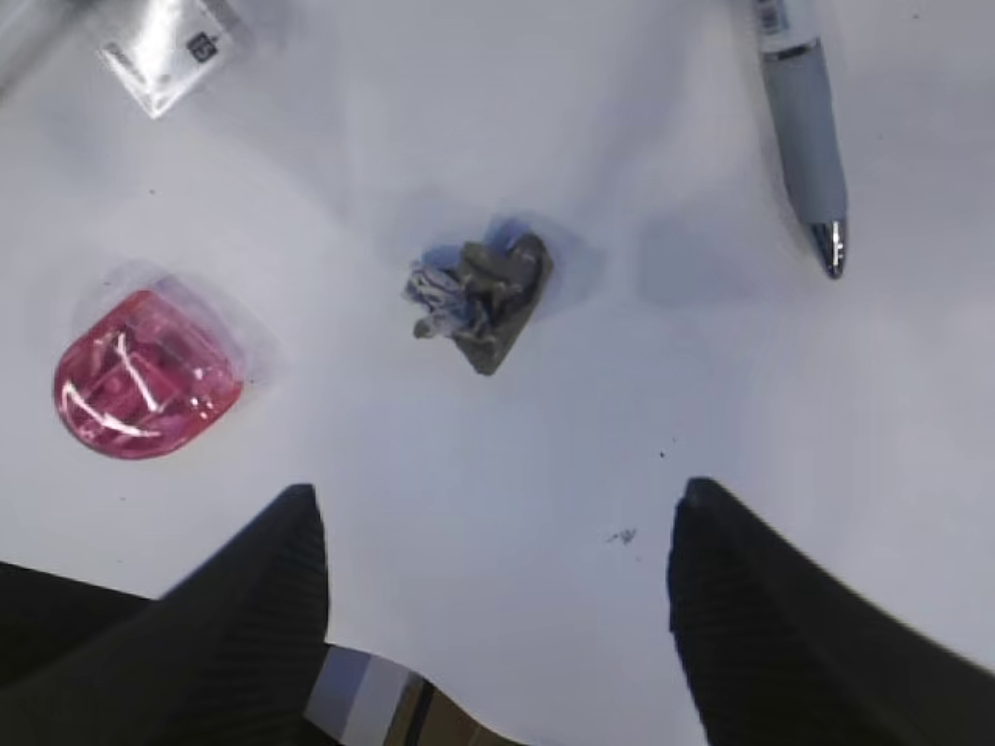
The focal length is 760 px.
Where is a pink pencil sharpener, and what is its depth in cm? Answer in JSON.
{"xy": [145, 375], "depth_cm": 18.7}
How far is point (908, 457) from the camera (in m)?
0.21
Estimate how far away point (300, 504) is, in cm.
10.7
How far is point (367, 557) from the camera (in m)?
0.23
